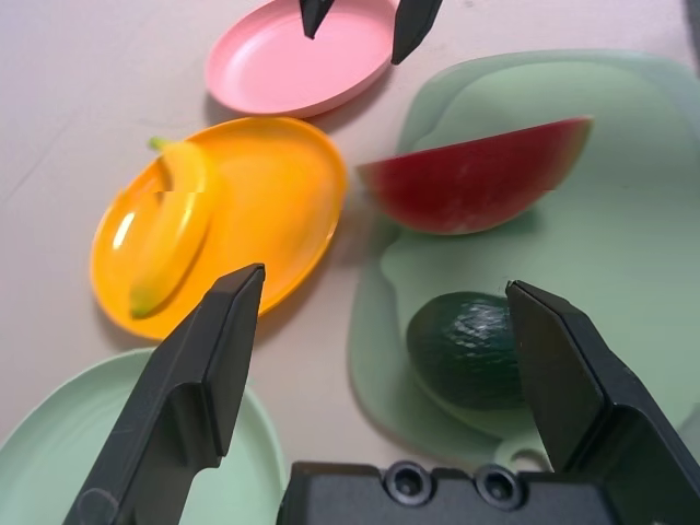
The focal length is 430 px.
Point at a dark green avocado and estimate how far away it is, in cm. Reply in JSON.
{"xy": [461, 341], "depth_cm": 18.1}
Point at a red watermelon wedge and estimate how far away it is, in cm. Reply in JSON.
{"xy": [461, 188], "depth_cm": 23.9}
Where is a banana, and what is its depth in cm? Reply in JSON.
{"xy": [173, 241], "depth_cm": 31.7}
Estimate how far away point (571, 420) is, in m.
0.088
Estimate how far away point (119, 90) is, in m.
0.508
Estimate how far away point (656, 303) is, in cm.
22.3
